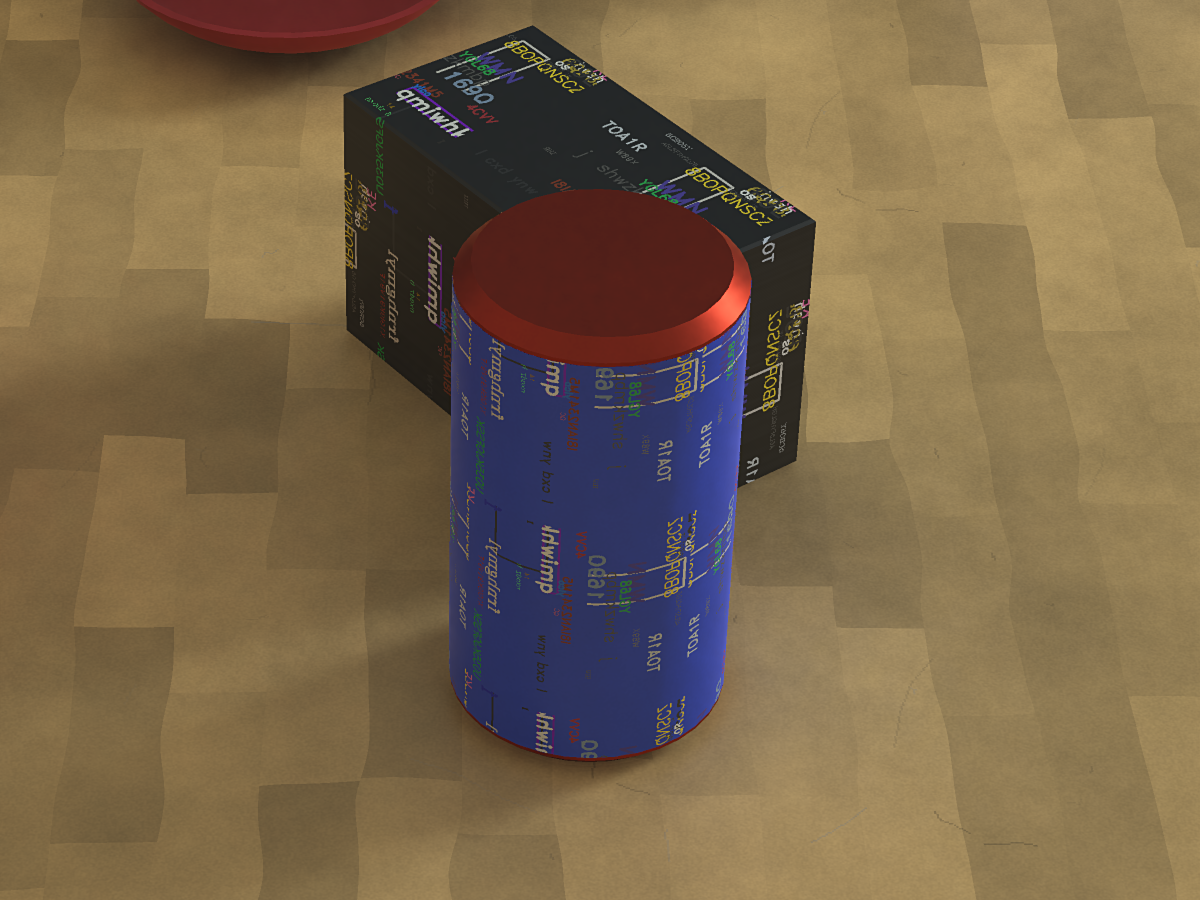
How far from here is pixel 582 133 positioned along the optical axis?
90.4 cm

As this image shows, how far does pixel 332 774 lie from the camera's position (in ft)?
2.693

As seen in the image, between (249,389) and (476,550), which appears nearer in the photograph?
(476,550)

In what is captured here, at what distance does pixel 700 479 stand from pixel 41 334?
0.249 m

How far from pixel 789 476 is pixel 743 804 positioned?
126mm

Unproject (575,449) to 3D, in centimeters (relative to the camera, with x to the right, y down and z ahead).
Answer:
(-0.5, 0.0, 76.7)

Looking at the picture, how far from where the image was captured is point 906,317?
97.7 cm

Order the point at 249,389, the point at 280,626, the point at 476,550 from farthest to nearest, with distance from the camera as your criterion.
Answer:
the point at 249,389 → the point at 280,626 → the point at 476,550

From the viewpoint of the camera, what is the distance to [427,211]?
35.56 inches

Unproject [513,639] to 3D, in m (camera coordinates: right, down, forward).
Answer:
(-0.020, 0.043, 0.806)

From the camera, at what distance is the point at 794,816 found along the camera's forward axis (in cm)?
81.4

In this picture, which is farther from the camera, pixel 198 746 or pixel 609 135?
pixel 609 135

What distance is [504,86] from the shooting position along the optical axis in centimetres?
92.1

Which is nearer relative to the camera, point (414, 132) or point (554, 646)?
point (554, 646)

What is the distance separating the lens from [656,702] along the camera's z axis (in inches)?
32.11

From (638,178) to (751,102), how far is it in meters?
0.184

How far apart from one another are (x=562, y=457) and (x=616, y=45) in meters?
0.344

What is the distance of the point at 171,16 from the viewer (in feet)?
3.455

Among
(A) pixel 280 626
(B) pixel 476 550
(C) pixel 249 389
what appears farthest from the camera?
(C) pixel 249 389

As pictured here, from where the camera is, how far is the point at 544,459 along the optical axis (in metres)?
0.771

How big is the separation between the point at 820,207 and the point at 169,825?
0.310 m

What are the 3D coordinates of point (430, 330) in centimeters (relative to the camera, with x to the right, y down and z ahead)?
(-4.4, -3.1, 92.4)

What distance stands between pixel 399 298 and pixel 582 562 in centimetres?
16.7
